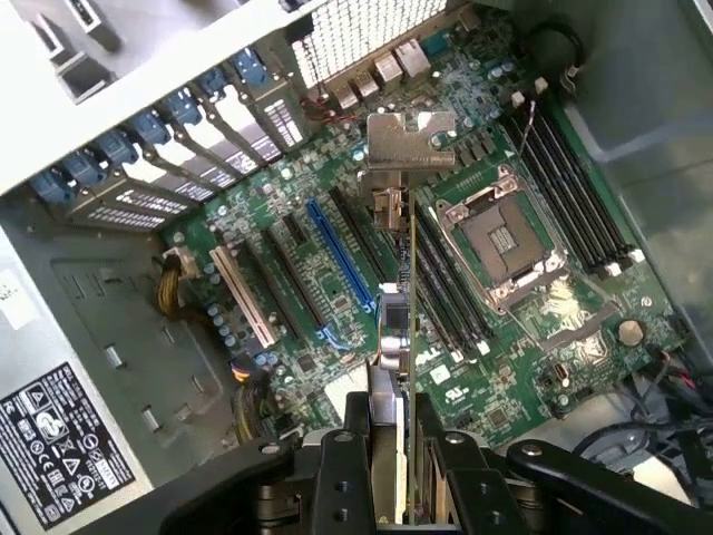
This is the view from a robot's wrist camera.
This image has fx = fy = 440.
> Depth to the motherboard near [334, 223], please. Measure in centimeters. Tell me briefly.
The motherboard near [334, 223] is at a depth of 34.6 cm.
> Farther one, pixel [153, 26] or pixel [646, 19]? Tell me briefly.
Of pixel [153, 26] and pixel [646, 19], the one with the larger depth is pixel [153, 26].
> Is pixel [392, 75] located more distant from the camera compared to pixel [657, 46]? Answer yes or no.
Yes.
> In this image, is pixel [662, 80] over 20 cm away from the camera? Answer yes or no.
Yes.
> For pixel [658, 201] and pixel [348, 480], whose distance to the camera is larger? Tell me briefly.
Comparing how far pixel [658, 201] and pixel [348, 480] are from the camera, the farther is pixel [658, 201].
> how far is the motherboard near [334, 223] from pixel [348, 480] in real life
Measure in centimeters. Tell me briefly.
Pixel [348, 480] and the motherboard near [334, 223] are 27.2 cm apart.
